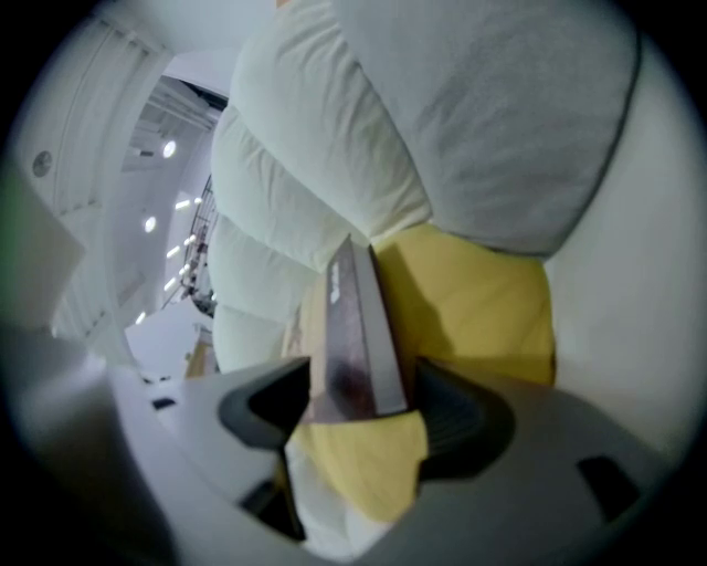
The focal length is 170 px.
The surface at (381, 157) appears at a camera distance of 5.3 inches.
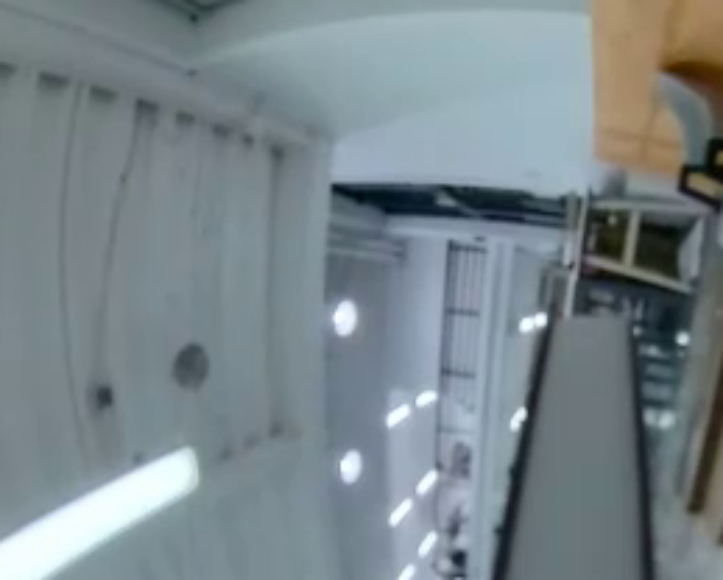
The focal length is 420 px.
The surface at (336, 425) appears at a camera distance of 285.0 inches.
